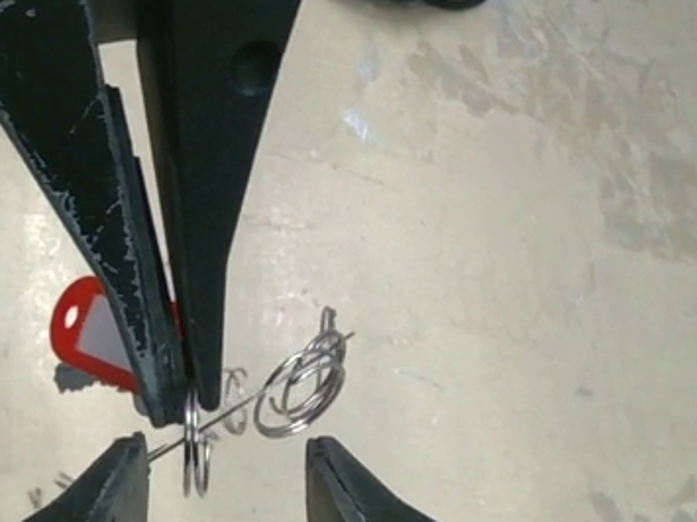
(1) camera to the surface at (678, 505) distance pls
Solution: About 48.6 centimeters.
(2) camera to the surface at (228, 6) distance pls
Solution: About 10.8 centimeters.
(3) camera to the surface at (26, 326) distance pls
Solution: About 37.2 centimeters.
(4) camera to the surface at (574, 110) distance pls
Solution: About 55.2 centimeters.
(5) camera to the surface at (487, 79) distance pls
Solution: About 53.2 centimeters.
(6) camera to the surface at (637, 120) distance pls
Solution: About 57.2 centimeters.
